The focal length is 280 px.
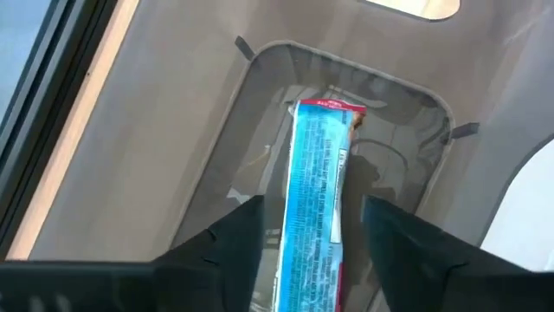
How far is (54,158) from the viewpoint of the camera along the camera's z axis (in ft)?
0.630

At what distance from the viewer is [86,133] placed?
0.189 metres

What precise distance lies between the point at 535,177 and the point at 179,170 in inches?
7.63

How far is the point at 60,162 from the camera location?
7.55 inches

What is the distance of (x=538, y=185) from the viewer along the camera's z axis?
139 millimetres

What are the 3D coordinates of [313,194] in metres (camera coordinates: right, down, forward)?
(0.016, 0.017, 0.134)

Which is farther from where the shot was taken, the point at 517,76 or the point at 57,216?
the point at 57,216

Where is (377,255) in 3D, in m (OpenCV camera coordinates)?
(0.031, 0.030, 0.088)

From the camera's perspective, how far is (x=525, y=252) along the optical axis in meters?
0.138

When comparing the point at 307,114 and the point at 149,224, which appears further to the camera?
the point at 149,224

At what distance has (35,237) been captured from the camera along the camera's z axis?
0.630 ft

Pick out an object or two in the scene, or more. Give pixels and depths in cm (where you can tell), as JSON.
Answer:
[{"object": "blue-white granola bar", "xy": [317, 199], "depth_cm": 13.4}, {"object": "clear tub", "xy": [260, 104]}]

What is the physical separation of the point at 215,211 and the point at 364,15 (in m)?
0.146

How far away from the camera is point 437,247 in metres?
0.063

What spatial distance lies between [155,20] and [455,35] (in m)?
0.186

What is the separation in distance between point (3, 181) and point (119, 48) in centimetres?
11.5

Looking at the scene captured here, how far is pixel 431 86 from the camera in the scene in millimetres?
152
